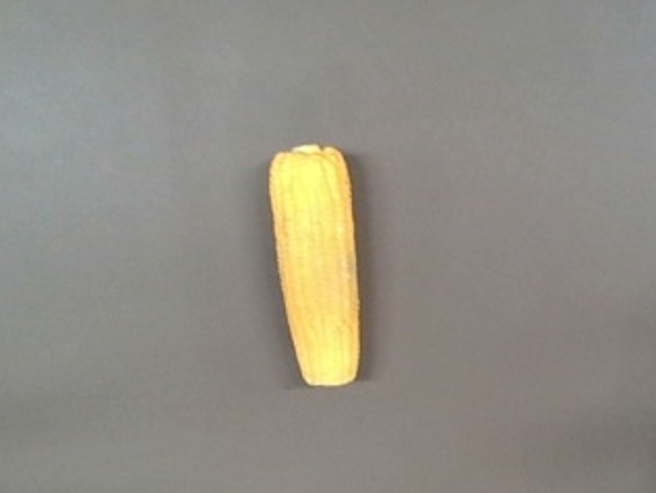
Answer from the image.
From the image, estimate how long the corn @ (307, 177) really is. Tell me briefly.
15.3 centimeters end to end.
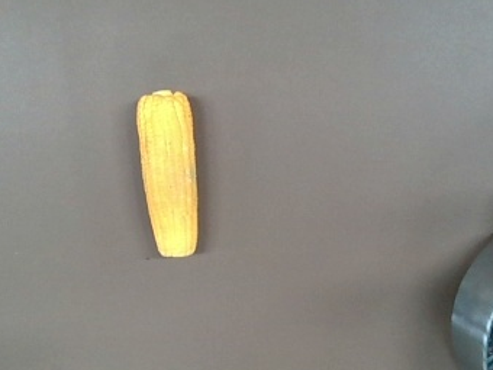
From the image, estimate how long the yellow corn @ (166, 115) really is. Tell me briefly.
15.4 centimeters end to end.
